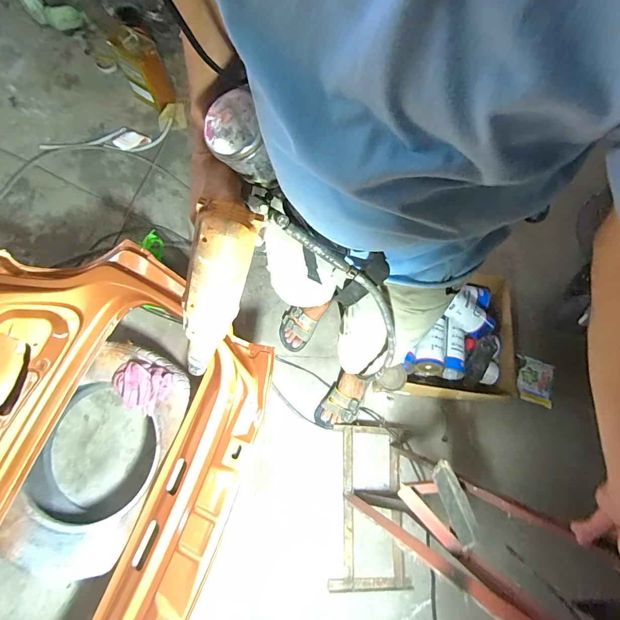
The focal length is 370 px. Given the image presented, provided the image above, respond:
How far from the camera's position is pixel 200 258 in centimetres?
41.1

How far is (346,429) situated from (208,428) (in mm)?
435

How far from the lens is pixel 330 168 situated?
0.298m

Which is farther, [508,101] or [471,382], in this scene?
[471,382]

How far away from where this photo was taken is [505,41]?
6.66 inches

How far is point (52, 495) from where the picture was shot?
1.101 metres

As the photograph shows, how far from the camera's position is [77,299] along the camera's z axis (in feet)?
3.226

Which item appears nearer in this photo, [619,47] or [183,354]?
[619,47]

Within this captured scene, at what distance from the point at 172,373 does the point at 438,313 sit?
2.557ft

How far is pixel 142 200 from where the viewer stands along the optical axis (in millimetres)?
1413

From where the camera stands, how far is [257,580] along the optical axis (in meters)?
1.125

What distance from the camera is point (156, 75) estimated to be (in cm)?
148.0

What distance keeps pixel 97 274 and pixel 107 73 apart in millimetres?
1102

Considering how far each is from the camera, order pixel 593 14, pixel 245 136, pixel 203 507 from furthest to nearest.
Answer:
1. pixel 203 507
2. pixel 245 136
3. pixel 593 14

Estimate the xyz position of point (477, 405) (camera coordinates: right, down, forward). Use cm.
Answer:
(57.0, 32.5, 125.5)

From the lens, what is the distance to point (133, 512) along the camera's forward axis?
0.958 m

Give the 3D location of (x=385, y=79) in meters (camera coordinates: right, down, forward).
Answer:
(0.043, -0.132, 0.211)

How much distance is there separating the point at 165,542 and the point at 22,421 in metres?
0.477

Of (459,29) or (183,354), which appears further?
(183,354)

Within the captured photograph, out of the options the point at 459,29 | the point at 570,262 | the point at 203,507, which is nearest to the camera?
the point at 459,29

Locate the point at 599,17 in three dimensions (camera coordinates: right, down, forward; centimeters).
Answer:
(11.7, -11.8, 14.9)

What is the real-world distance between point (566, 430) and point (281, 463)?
36.37 inches

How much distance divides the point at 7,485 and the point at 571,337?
1733mm
